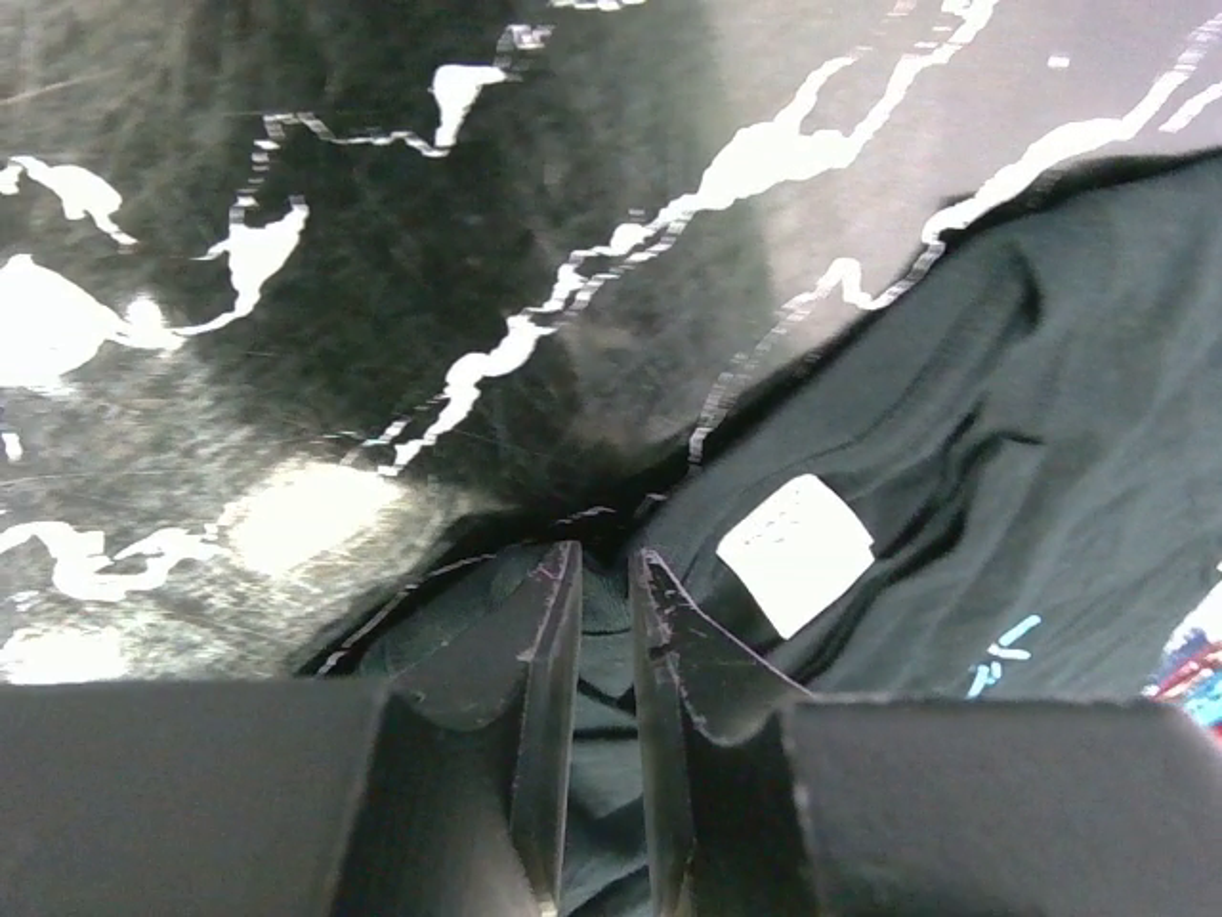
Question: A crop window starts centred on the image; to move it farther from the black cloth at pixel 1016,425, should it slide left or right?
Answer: left

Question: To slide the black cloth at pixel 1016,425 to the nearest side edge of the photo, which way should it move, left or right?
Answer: right

